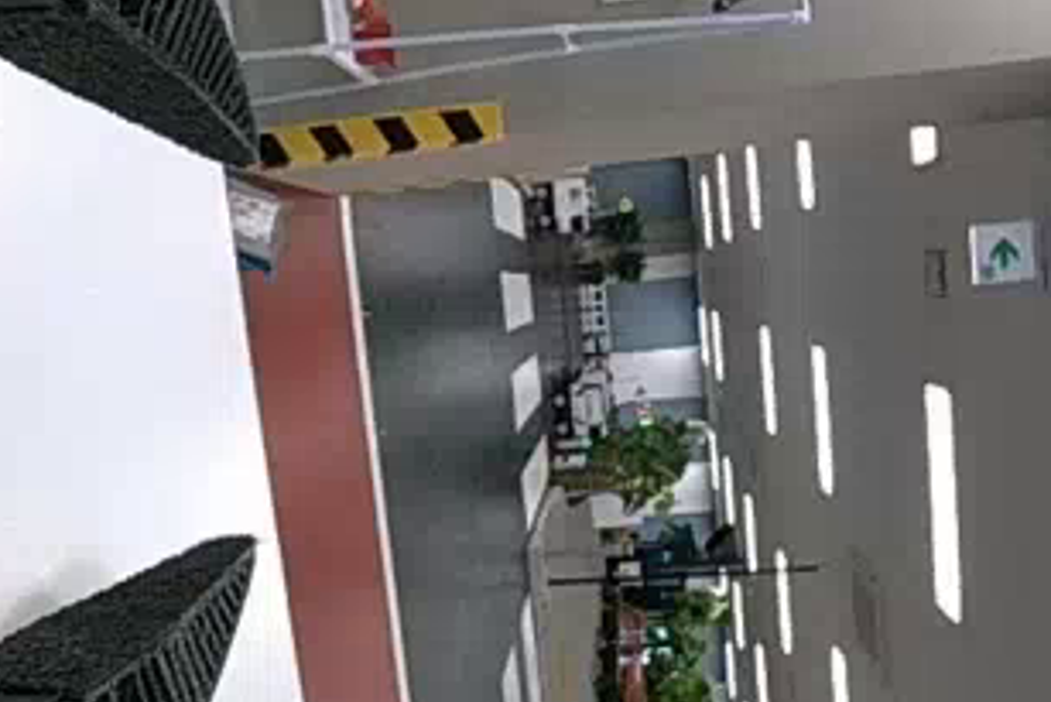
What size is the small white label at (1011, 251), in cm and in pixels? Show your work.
Real span ≈ 22.4 cm
Edge pixels: (974, 255), (1035, 250)
Span in the image = √((1035 - 974)² + (255 - 250)²) = 61 px
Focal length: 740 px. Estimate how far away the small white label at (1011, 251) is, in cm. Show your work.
Depth = focal length × real span / span in the image = 740 × 22.4 / 61 = 271.7 cm
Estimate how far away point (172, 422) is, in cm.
45.9
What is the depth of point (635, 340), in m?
10.331
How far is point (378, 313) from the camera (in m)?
3.344
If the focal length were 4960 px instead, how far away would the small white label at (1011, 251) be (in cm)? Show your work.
Depth = focal length × real span / span in the image = 4960 × 22.4 / 61 = 1821.4 cm
